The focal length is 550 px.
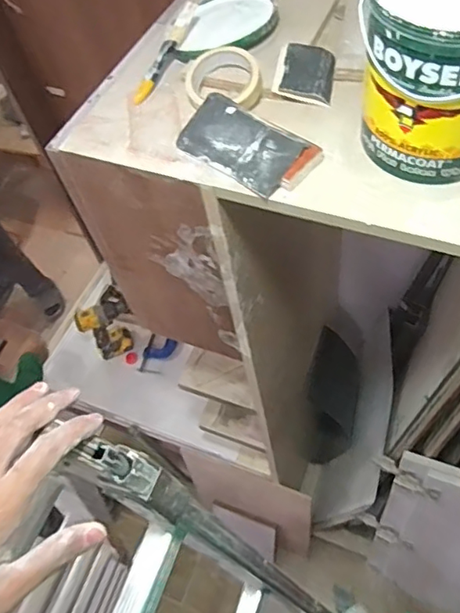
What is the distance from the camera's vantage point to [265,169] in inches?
24.29

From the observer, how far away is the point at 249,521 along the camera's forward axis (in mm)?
2082

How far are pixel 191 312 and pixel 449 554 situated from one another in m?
1.19

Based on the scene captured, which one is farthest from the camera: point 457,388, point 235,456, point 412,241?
point 235,456

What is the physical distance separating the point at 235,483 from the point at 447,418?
101.9 centimetres

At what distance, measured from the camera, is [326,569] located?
2145 mm

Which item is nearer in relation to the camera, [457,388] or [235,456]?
[457,388]

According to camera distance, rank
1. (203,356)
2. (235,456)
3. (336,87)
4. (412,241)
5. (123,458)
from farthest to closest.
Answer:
(235,456), (203,356), (336,87), (412,241), (123,458)

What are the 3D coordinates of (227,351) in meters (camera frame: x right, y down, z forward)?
(-0.002, 0.076, 1.030)

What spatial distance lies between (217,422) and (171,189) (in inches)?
37.97

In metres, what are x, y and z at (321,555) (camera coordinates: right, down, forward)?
(0.346, 0.892, 2.155)

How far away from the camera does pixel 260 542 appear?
2071mm

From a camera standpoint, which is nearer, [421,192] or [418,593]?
[421,192]

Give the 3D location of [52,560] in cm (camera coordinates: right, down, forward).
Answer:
(-10.8, 15.4, 38.6)

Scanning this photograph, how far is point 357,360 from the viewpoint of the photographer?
81.52 inches

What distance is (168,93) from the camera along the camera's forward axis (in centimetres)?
73.3

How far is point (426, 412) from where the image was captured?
119.7 centimetres

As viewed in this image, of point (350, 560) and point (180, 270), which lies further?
point (350, 560)

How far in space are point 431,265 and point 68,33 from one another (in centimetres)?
117.5

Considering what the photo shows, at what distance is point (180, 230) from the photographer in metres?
0.75

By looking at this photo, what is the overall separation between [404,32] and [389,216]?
7.83 inches

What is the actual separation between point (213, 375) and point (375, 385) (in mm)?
804

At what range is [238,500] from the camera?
2068 mm
